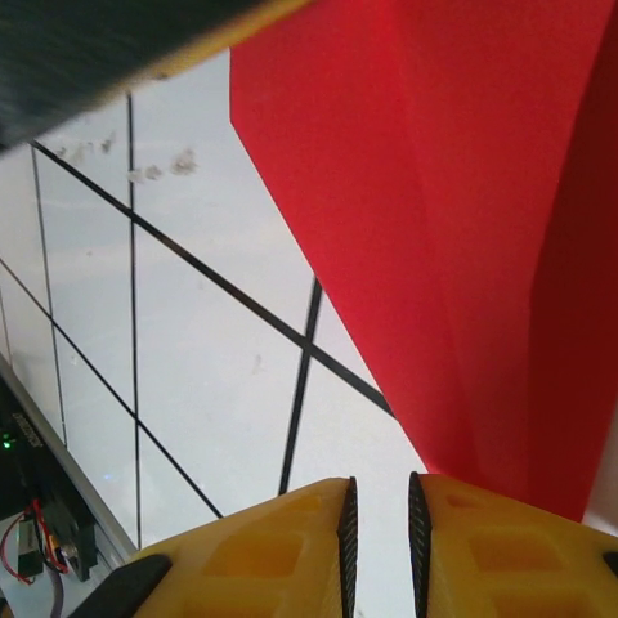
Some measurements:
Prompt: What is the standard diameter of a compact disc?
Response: A standard compact disc is 12 centimetres in diameter.

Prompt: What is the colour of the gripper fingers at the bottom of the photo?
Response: Yellow with black tips

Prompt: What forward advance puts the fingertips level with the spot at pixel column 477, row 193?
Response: About 0.024 metres.

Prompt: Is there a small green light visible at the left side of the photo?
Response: Yes, a small green light is visible on the dark device at the left.

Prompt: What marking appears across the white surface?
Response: Crossing straight black lines

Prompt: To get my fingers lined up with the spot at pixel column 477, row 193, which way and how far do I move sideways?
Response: 0.017 metres right.

